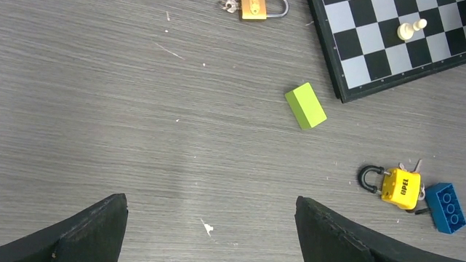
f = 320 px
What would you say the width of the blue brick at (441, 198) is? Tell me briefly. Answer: From the image, the width of the blue brick at (441, 198) is estimated at 41 millimetres.
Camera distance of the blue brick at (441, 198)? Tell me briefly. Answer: From the viewpoint of this photo, the blue brick at (441, 198) is 425 millimetres away.
